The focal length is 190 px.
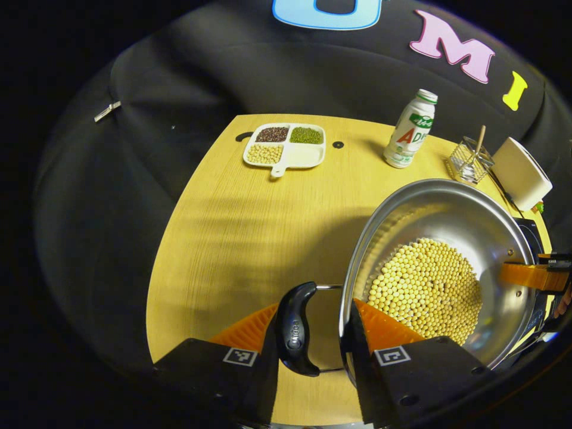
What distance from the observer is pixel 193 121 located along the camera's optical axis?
19.80 inches

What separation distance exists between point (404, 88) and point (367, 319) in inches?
25.69

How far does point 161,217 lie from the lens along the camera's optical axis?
1.883 ft

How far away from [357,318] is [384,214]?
0.094 metres

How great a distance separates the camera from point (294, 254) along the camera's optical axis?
10.03 inches

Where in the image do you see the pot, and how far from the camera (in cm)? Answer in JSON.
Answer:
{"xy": [439, 208], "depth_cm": 16.8}

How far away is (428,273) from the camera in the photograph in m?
0.167

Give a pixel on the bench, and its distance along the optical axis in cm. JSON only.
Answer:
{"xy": [230, 238], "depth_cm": 27.2}

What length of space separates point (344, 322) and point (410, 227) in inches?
5.82

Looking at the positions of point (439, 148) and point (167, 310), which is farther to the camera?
point (439, 148)

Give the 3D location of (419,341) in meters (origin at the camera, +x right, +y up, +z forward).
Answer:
(0.060, -0.069, 0.053)

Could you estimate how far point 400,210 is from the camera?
0.513 feet

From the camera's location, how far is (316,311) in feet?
0.673

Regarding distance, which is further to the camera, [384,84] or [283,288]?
[384,84]

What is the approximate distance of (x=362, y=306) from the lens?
114 millimetres

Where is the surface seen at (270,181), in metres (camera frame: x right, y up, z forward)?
(-0.028, 0.066, 0.332)

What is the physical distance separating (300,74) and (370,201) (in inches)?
16.98

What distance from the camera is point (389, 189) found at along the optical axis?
1.027ft

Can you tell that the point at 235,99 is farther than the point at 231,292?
Yes
